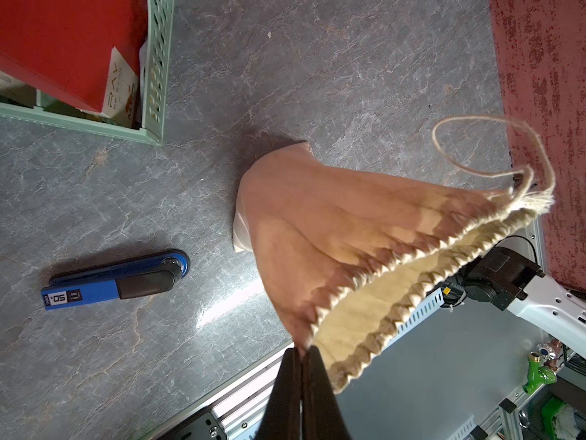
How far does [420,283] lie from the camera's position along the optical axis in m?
0.117

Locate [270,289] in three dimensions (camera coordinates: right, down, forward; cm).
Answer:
(-1.1, 3.1, 12.1)

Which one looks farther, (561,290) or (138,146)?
(561,290)

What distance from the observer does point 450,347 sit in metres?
0.558

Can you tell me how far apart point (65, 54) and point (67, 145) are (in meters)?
0.181

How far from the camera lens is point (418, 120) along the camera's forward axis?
1.484 feet

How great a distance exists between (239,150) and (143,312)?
0.254 metres

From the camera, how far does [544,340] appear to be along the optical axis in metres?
0.676

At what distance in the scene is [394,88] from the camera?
42.7 cm

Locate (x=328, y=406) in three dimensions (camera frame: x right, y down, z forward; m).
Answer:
(0.010, 0.046, 0.066)

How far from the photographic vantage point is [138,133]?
0.813ft

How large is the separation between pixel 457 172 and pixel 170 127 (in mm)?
533

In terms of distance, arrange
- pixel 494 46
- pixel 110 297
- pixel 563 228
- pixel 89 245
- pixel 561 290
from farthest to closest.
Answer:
1. pixel 563 228
2. pixel 494 46
3. pixel 561 290
4. pixel 89 245
5. pixel 110 297

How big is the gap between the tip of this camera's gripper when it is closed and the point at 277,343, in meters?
0.364

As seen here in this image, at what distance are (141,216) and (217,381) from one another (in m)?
0.269

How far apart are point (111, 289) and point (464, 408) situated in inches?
31.62

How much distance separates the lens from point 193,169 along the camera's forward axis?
349 millimetres

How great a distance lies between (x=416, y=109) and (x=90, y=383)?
65.1 cm

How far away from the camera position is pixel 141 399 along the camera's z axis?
37.2 cm

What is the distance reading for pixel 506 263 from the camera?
1.248ft

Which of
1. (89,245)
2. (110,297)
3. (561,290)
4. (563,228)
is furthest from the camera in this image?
(563,228)

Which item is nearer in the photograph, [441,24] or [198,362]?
[198,362]

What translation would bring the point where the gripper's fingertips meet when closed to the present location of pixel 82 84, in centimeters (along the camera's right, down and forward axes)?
(-16.4, -14.7, 9.9)

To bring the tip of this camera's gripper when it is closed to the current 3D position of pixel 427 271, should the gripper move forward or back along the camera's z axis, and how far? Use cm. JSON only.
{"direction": "forward", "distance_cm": 2.5}

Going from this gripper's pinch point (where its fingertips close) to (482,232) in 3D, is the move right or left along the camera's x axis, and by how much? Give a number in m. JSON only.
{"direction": "right", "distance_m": 0.089}

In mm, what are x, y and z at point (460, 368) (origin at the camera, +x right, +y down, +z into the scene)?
(404, 333, 580)

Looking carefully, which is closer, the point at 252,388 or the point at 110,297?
the point at 110,297
